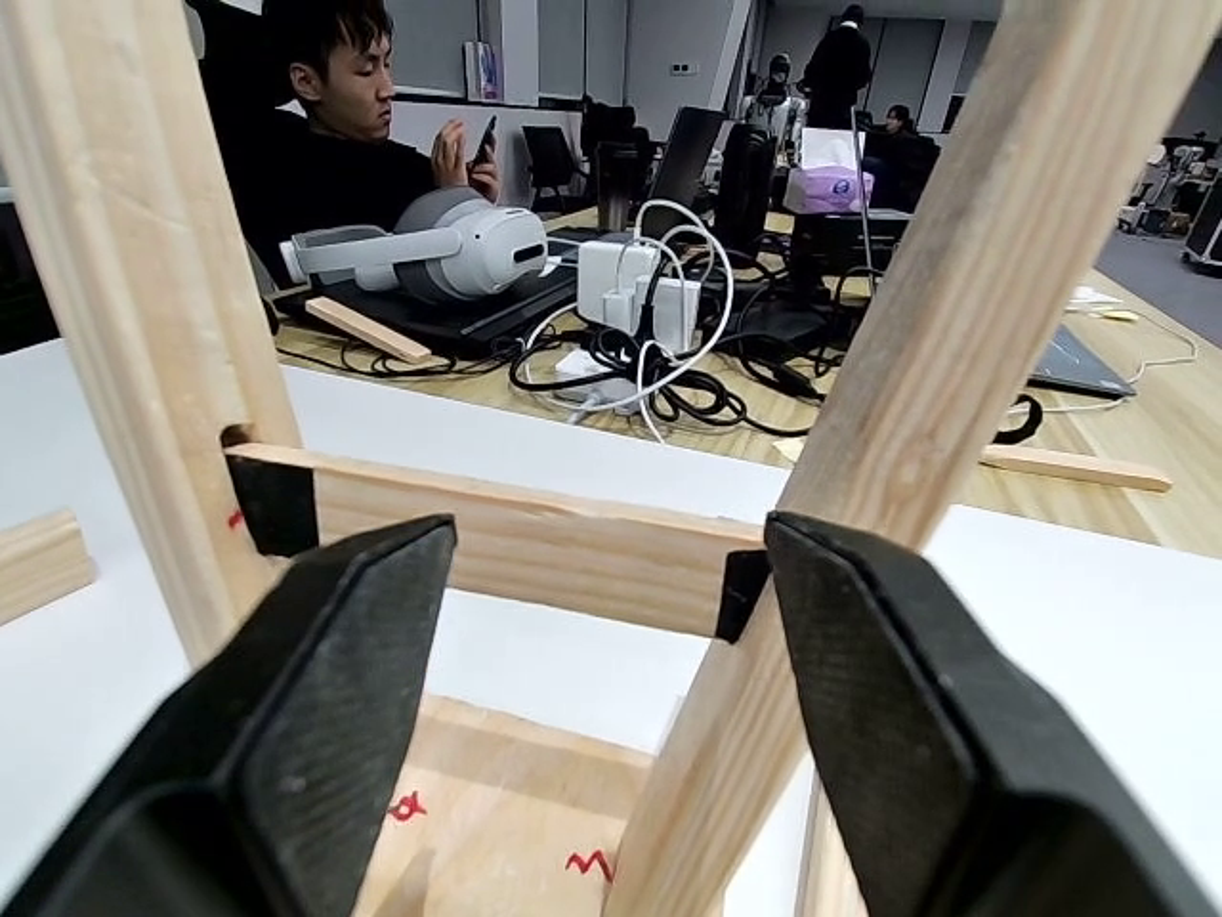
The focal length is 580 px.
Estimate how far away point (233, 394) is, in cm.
13.6
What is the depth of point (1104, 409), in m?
0.551
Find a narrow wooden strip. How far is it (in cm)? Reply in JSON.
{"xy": [617, 562], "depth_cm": 12.3}
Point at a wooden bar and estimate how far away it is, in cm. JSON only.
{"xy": [107, 144], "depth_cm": 10.9}
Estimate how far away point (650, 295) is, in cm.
53.3
